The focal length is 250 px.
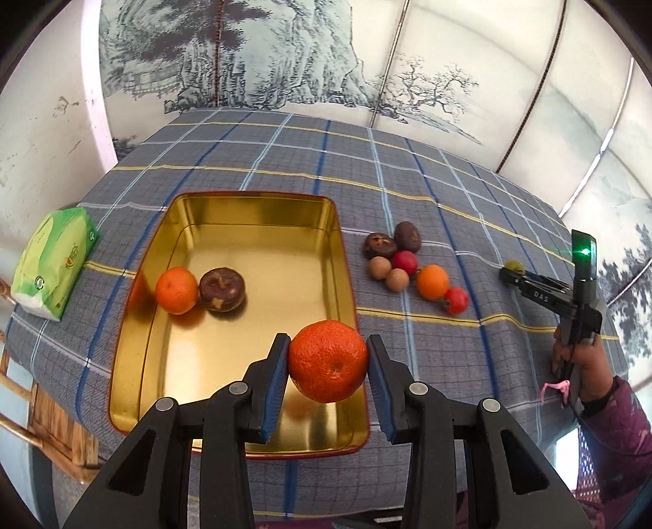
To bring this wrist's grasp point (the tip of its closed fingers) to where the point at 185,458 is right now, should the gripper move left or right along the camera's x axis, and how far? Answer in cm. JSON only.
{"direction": "left", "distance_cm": 4.4}

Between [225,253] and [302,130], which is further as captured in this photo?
[302,130]

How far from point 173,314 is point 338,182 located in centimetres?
29.0

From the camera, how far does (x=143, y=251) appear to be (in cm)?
23.2

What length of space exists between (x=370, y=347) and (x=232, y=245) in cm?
20.5

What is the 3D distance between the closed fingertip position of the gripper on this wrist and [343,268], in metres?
0.09

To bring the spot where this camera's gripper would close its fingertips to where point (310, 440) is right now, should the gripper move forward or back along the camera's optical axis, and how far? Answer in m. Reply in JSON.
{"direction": "forward", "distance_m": 0.031}

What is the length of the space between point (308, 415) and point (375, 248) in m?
0.18

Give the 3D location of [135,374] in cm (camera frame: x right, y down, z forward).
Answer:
(-15.3, 7.9, 14.6)

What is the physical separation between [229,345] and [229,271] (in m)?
0.07

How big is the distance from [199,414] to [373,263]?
0.22 meters

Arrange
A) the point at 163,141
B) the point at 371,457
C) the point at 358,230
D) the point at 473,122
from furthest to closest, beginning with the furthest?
the point at 473,122
the point at 163,141
the point at 358,230
the point at 371,457

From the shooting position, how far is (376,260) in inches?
10.09

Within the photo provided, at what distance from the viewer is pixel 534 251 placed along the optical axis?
1.285 ft

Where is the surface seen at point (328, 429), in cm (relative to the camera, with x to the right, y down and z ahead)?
(0.1, 11.9, 16.9)

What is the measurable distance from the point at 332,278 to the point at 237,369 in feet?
0.41

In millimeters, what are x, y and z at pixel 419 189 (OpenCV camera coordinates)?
(161, -150, 401)

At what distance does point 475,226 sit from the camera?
37.9 cm

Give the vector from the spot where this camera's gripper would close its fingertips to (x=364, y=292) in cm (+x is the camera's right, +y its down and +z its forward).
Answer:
(3.8, -1.8, 12.3)

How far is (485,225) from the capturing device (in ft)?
1.29

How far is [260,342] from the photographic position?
0.20m

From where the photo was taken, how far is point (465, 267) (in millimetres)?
305

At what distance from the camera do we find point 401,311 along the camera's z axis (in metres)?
0.25

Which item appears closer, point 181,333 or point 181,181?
point 181,333

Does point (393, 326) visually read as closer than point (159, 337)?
No

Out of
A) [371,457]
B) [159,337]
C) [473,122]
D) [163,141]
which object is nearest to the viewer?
[371,457]

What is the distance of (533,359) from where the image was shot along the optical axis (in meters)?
0.24
